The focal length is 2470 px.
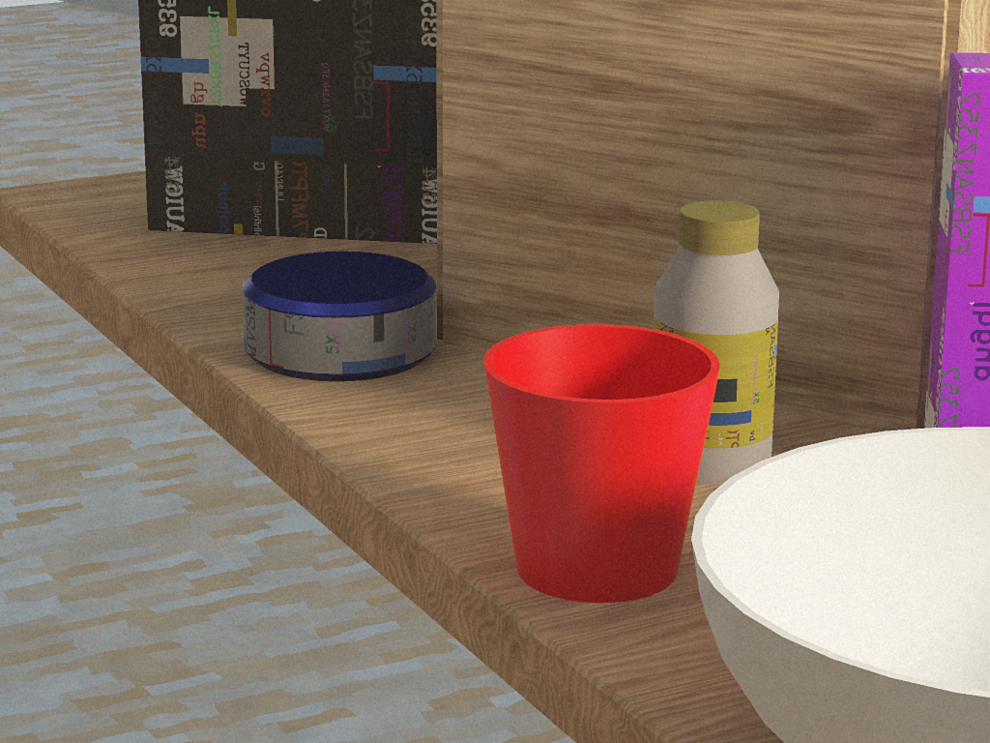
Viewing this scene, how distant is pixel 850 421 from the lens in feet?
3.323

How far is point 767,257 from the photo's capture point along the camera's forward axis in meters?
1.011

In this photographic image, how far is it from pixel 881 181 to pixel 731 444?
0.123m

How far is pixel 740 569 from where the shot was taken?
0.755 metres

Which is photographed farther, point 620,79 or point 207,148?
point 207,148

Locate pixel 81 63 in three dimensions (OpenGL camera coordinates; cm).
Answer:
(-82.3, 61.3, -492.3)

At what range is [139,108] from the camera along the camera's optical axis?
14.978 ft

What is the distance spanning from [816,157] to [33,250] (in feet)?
1.562

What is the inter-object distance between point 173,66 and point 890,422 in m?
0.436

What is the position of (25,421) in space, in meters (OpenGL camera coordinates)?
(-0.576, -0.061, -3.033)

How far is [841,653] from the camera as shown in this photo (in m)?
0.774

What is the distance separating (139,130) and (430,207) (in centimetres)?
324.3

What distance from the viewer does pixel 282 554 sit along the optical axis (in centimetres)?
265.8

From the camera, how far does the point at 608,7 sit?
1015mm

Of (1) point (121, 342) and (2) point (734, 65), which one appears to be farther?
(1) point (121, 342)

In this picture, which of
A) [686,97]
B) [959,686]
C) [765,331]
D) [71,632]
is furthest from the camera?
[71,632]

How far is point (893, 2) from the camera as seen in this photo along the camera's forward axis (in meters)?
0.951

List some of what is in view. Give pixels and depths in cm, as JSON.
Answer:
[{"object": "bottle", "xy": [731, 322], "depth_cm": 93.0}]
